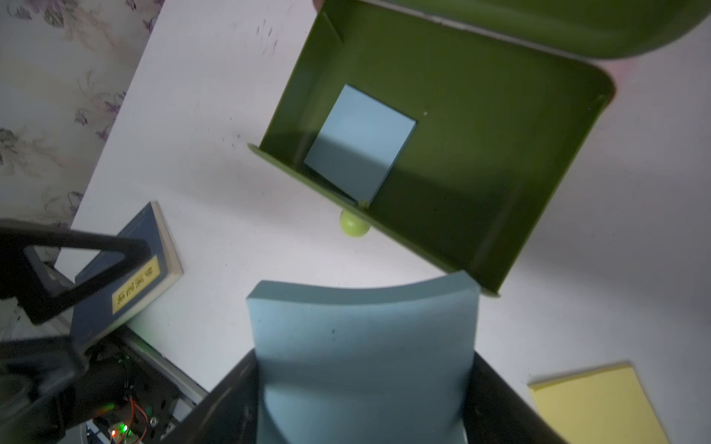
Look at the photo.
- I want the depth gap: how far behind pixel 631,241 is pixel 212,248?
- Pixel 212,248 sits deeper in the scene than pixel 631,241, by 12.9 cm.
